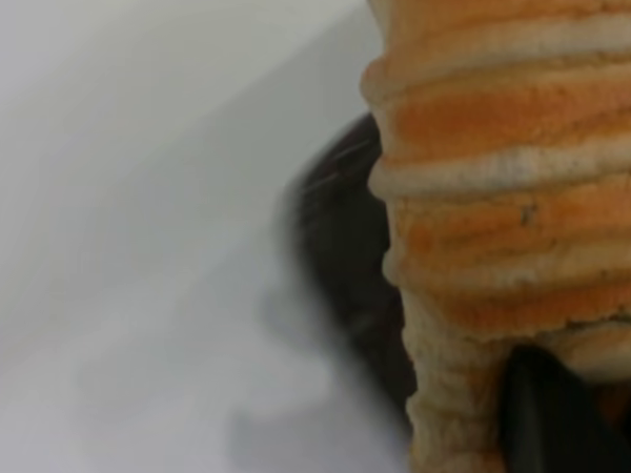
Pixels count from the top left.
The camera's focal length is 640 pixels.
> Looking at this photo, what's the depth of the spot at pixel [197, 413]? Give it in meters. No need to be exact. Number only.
0.32
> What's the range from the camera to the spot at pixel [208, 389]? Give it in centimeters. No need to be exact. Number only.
32
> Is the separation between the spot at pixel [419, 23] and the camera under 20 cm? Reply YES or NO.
YES
